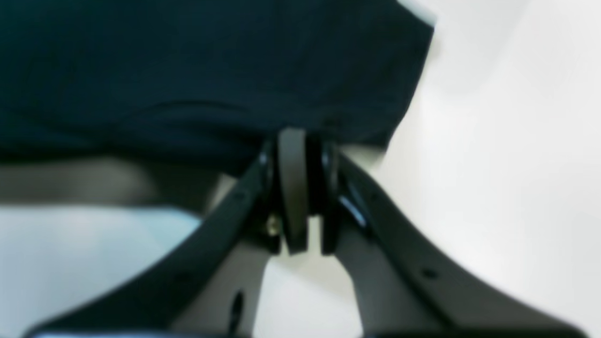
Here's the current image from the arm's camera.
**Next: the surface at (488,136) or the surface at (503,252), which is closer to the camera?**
surface at (503,252)

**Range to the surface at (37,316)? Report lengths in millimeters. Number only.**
200

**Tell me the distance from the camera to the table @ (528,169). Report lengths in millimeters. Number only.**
225

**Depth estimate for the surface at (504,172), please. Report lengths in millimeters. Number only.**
224

